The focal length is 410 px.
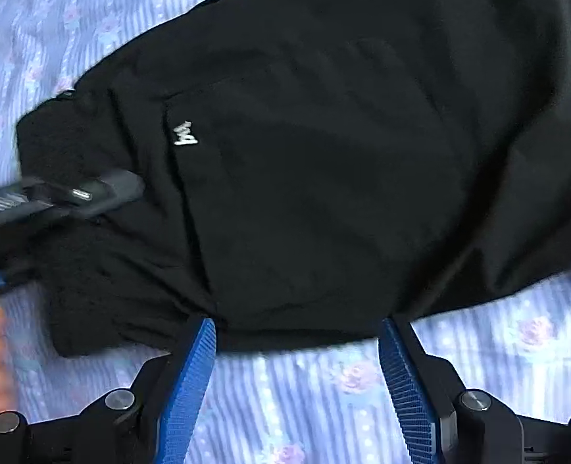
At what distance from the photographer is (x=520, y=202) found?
0.184 metres

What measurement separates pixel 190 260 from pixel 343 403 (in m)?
0.117

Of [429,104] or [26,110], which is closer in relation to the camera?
[429,104]

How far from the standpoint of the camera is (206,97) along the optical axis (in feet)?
0.772

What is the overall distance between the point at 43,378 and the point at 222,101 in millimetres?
251

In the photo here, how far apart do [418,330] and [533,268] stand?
0.228 ft

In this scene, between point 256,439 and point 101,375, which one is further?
point 101,375

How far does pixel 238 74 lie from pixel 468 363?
0.711 feet

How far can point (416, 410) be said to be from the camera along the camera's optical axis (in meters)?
0.082

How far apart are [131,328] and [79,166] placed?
0.113 m

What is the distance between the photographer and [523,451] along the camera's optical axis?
5.8 centimetres

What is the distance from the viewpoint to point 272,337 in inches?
8.32

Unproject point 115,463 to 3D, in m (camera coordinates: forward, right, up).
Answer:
(0.060, -0.031, -0.042)

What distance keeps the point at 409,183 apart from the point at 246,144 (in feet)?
0.306

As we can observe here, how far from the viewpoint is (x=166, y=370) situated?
0.296 ft

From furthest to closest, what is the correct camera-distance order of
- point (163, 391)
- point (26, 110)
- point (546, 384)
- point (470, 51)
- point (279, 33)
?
point (26, 110) > point (279, 33) > point (470, 51) > point (546, 384) > point (163, 391)

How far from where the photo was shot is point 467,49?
8.10 inches

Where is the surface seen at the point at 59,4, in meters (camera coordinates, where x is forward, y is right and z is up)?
(0.325, -0.238, 0.232)

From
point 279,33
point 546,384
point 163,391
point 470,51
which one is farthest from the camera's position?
point 279,33

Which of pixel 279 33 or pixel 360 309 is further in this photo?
pixel 279 33

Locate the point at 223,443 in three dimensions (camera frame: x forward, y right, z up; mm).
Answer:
(220, -38, -128)

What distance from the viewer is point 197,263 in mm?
225

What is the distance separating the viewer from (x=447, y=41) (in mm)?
211
